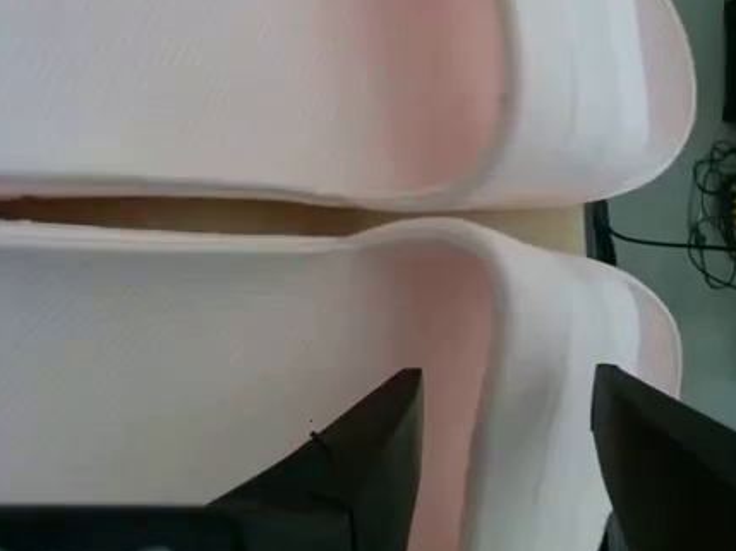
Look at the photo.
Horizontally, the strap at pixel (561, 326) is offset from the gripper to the right.
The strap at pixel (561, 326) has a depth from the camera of one hundred fifteen millimetres.
